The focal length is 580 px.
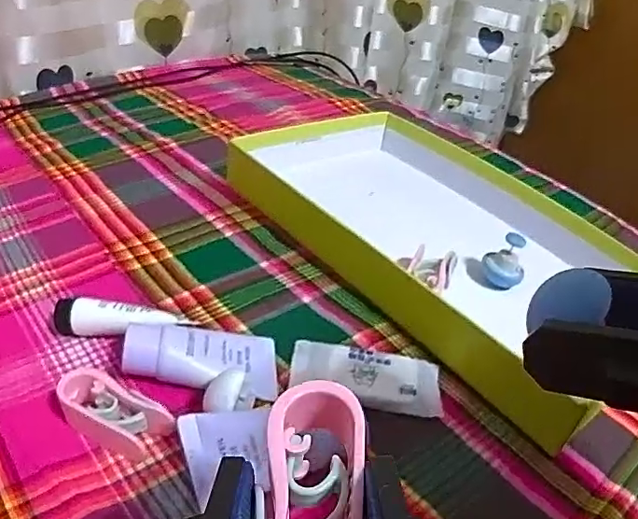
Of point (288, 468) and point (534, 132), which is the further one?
point (534, 132)

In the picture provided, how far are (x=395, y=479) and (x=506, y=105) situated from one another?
1063 mm

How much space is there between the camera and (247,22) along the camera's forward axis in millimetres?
729

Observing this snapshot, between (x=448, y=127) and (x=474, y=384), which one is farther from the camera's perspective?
(x=448, y=127)

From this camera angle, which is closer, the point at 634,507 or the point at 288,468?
the point at 288,468

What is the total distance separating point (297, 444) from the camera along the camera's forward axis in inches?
4.83

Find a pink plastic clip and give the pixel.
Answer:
(313, 477)

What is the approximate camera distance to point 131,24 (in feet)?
2.013

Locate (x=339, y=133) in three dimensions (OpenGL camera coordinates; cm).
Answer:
(1.6, 9.9, -44.3)

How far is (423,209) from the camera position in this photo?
1.310 feet

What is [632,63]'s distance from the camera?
974 mm

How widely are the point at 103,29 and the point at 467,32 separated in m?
0.622

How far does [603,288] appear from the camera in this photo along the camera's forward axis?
14.2 centimetres

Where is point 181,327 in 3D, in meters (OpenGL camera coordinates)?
(-0.061, -0.029, -0.250)

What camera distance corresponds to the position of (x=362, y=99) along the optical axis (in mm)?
593

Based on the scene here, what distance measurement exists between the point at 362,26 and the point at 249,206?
1.672 feet

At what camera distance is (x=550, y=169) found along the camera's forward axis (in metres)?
1.198

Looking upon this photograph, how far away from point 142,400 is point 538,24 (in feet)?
3.299
